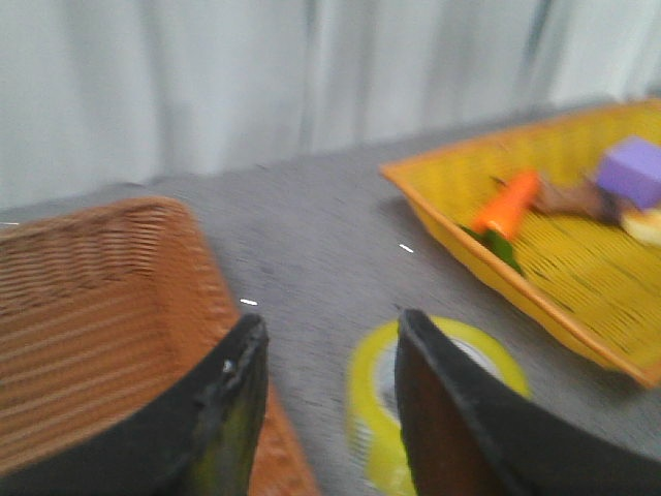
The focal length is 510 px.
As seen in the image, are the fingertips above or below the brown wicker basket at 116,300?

The fingertips appear below the brown wicker basket at 116,300 in the image.

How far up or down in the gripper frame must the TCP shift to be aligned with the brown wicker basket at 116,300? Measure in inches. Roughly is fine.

Shift 5 inches down.

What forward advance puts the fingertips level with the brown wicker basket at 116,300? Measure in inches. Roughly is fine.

11 inches more.

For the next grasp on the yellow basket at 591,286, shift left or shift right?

Easy: right.

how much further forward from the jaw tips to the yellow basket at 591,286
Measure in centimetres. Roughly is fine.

30 centimetres more.

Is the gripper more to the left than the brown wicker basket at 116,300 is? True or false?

False

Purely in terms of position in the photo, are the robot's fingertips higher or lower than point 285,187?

The robot's fingertips are lower in the photo.

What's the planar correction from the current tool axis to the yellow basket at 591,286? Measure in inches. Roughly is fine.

Move the gripper 9 inches right and 5 inches down.

